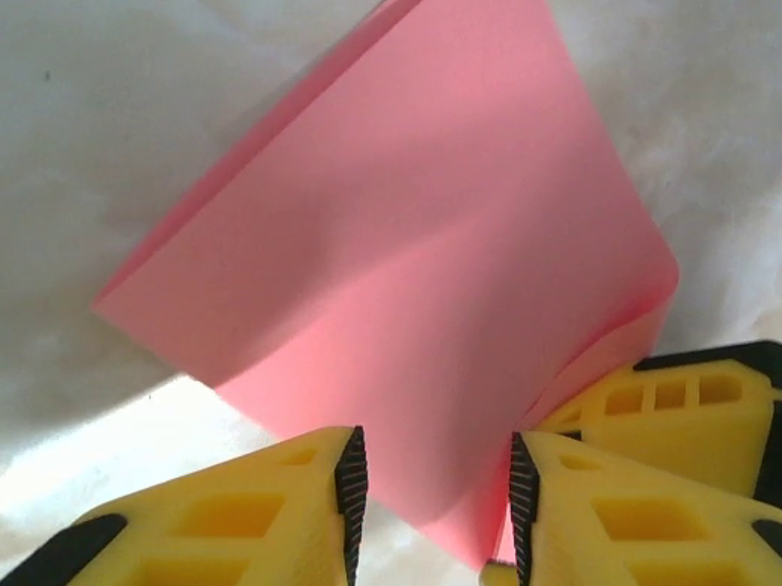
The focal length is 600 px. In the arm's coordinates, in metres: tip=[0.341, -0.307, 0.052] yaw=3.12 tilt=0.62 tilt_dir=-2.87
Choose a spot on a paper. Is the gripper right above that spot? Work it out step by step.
Paper: at (413, 252)
Spot straight below the gripper: (340, 367)
Offset right in the image ≈ 0.018 m
Offset up in the image ≈ 0.022 m
Image right, in the arm's axes = (cos(yaw), sin(yaw)) = (cos(3.12), sin(3.12)) = (-1.000, 0.022)
Image up, in the arm's axes = (-sin(yaw), cos(yaw)) = (-0.022, -1.000)
Move = offset right × image right + offset up × image up = 0.018 × (-1.000, 0.022) + 0.022 × (-0.022, -1.000) = (-0.018, -0.022) m
Target = tip + move = (0.341, -0.307) + (-0.018, -0.022) = (0.323, -0.329) m
Distance to move = √((-0.018)² + (-0.022)²) = 0.028 m
Lined up (within 0.02 m)? 0.028 ≥ 0.02, so no
